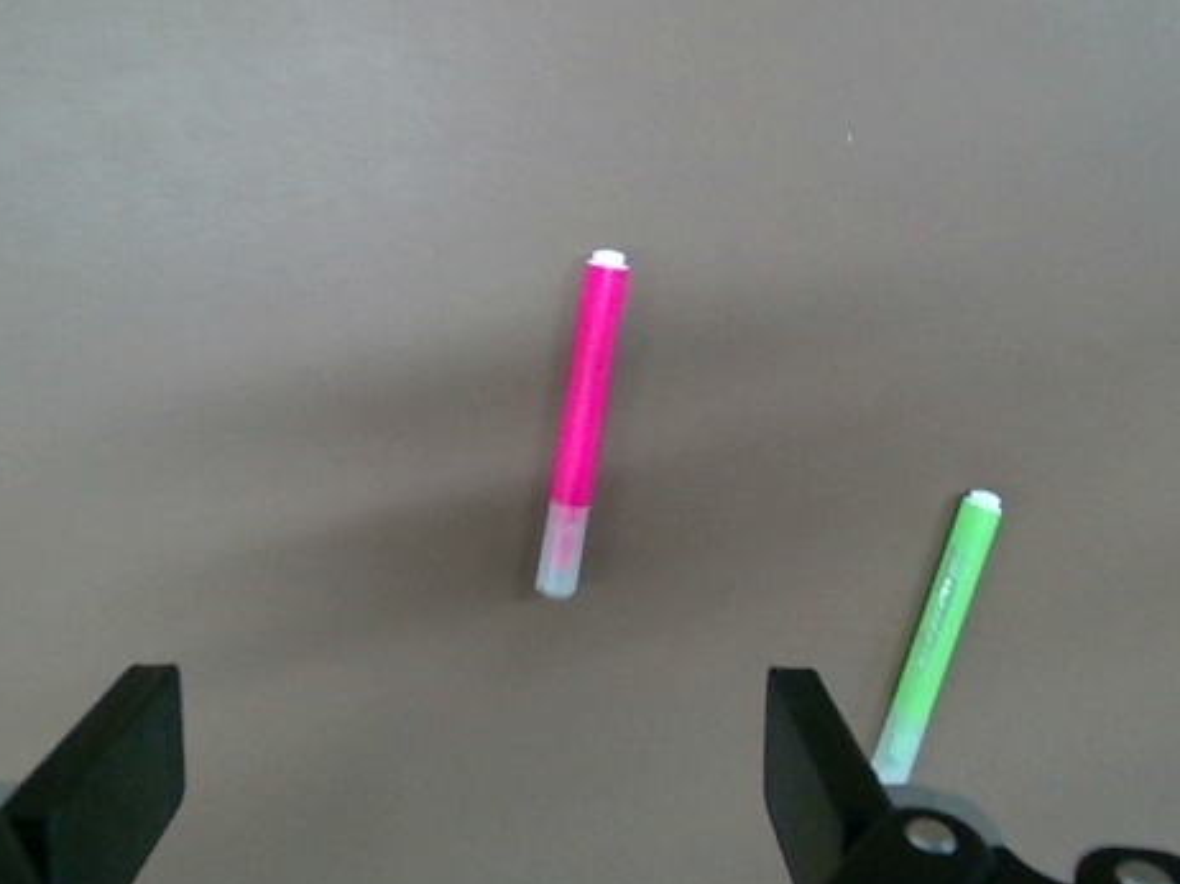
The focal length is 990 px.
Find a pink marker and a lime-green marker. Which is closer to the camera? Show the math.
Pink marker: at (586, 417), depth ≈ 36.8 cm
Lime-green marker: at (941, 632), depth ≈ 40.6 cm
Compare the depths: 36.8 < 40.6
Answer: pink marker
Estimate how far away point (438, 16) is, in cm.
35.9
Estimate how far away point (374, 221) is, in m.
0.36
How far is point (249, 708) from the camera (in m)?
0.37
